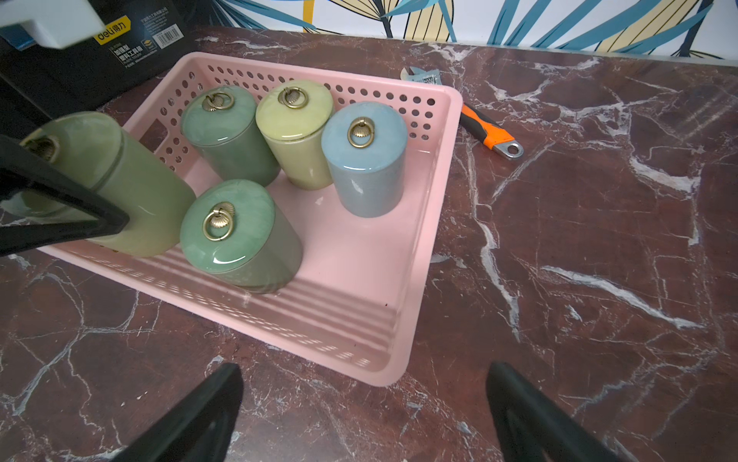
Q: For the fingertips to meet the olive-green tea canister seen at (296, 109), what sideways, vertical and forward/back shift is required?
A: 6.5 cm left, 7.1 cm up, 20.5 cm forward.
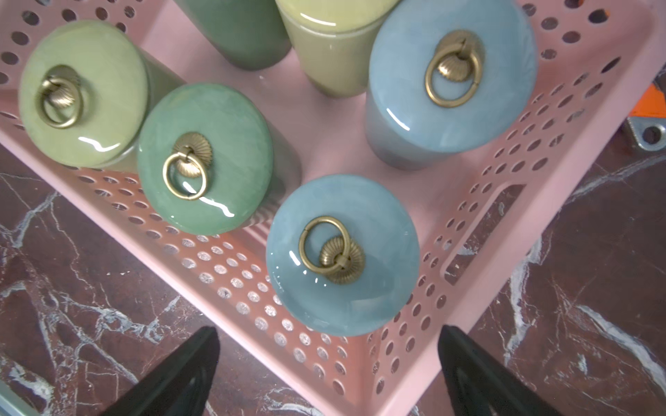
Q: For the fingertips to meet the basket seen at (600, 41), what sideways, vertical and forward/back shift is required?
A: 15.3 cm right, 10.6 cm up, 9.5 cm forward.
